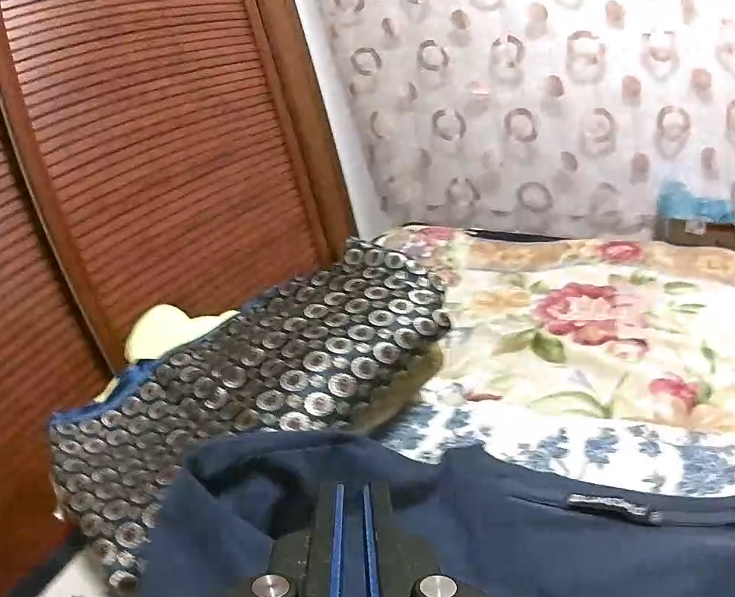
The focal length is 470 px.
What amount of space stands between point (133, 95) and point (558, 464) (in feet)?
3.204

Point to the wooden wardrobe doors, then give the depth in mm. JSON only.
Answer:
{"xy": [4, 166], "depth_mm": 639}

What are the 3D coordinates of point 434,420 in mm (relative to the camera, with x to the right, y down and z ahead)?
(53, 95, 359)

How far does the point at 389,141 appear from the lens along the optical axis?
2.113 metres

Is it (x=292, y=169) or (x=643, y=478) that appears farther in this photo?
(x=292, y=169)

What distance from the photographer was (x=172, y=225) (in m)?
0.937

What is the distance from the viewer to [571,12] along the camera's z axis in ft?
4.680

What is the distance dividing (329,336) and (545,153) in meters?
1.720

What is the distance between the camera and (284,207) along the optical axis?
4.052 feet

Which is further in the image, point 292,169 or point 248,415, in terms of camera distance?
point 292,169

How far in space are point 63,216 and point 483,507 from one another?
2.720 feet

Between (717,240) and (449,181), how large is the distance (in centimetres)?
116.2

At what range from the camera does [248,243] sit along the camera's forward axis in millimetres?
1126

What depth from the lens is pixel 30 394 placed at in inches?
27.35

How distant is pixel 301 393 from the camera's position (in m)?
0.309

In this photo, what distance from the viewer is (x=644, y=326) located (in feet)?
2.760

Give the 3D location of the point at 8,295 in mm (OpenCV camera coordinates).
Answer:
(-635, -35, 664)

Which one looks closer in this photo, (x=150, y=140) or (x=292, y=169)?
(x=150, y=140)
